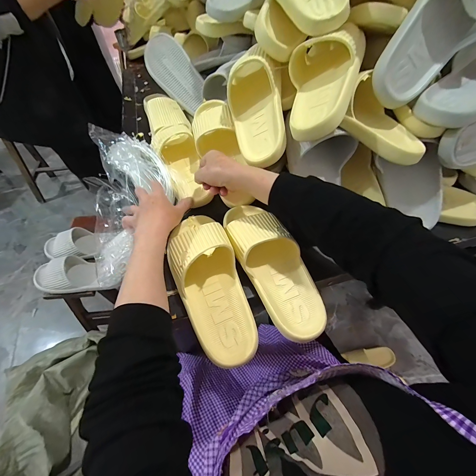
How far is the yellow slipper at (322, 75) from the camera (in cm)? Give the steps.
Edges: (345, 23), (311, 141)
Actual size across the line of sight ≈ 19.6 cm
Size in pixels = √((345 − 311)² + (141 − 23)²) = 123 px
Focal length ≈ 230 px
Depth = focal length × actual size / size in pixels = 230 × 19.6 / 123 = 36.7 cm
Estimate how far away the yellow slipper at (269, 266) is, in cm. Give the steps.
Edges: (238, 206), (314, 339)
Actual size across the line of sight ≈ 24.6 cm
Size in pixels = √((314 − 238)² + (339 − 206)²) = 153 px
Depth = focal length × actual size / size in pixels = 230 × 24.6 / 153 = 37.0 cm
